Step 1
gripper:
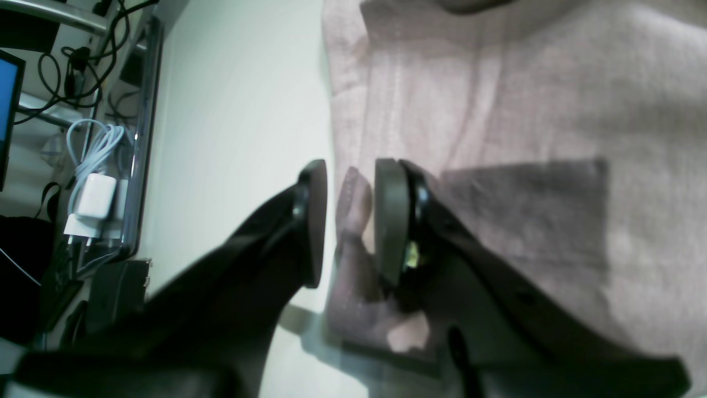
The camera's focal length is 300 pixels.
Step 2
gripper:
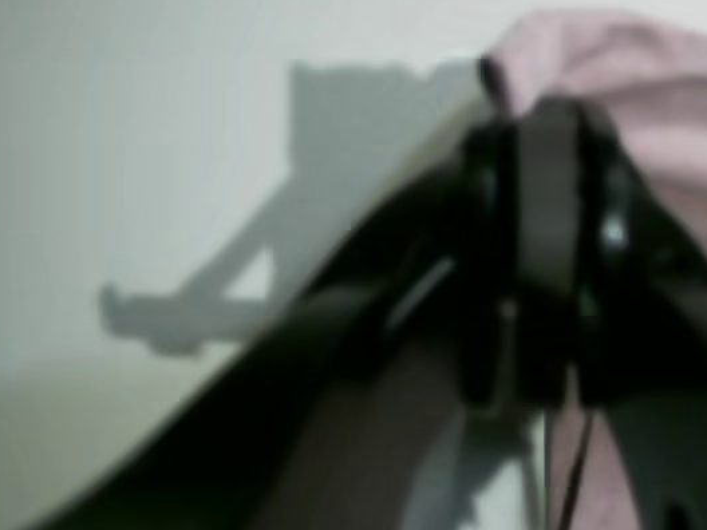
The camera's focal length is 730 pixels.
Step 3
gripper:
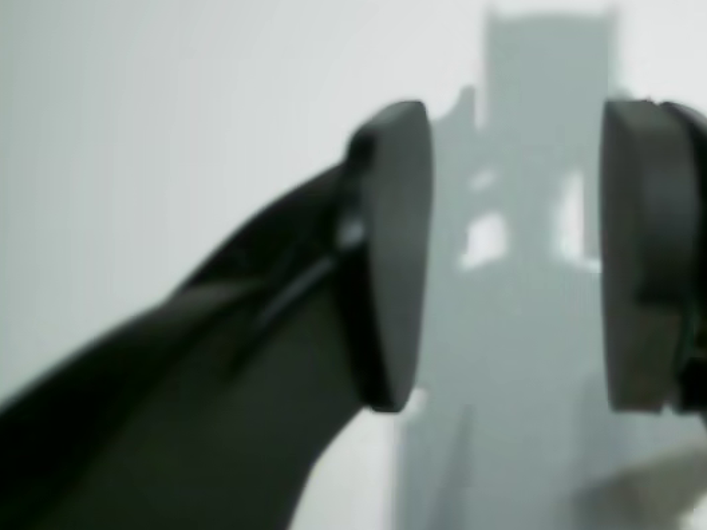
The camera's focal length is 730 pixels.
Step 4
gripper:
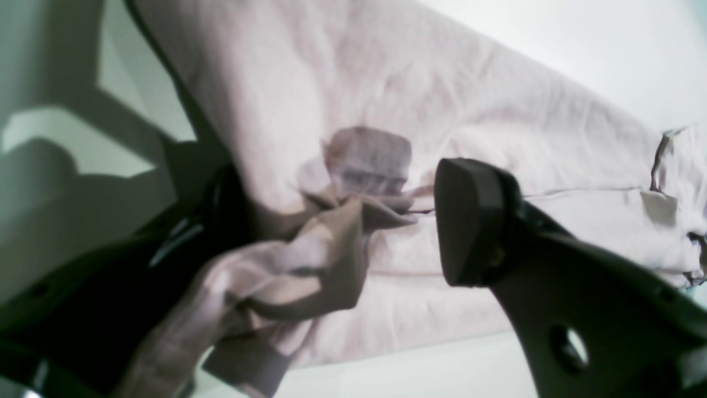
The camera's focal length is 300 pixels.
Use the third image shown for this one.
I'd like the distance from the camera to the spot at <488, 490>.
Around 195 millimetres.
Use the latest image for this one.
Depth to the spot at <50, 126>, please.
Around 94 millimetres.
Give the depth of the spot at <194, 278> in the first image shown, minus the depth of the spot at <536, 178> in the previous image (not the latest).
-121 millimetres.
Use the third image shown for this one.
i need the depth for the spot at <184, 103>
Around 255 millimetres.
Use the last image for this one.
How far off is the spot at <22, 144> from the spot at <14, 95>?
Around 15 millimetres.
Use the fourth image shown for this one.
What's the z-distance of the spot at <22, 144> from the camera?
Around 91 millimetres.
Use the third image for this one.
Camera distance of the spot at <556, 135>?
Around 182 millimetres.
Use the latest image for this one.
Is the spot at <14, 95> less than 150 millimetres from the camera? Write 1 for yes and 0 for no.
1
